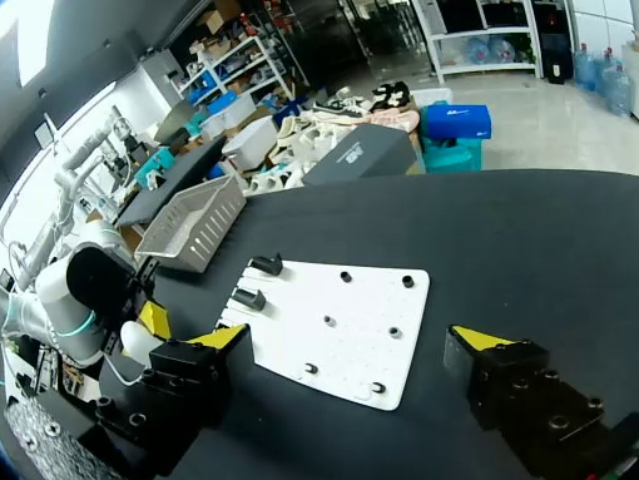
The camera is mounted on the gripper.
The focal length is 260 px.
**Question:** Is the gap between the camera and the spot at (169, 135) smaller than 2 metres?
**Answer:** nope

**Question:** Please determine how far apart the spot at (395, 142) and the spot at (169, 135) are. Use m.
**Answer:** That's roughly 3.96 metres.

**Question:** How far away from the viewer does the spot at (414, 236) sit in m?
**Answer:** 0.33 metres.

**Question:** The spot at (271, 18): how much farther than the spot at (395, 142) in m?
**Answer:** Close to 1.76 metres.

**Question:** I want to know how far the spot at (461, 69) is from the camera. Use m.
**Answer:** The camera is 2.13 metres from the spot at (461, 69).

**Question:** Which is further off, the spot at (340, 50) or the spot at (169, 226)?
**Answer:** The spot at (340, 50), by depth.

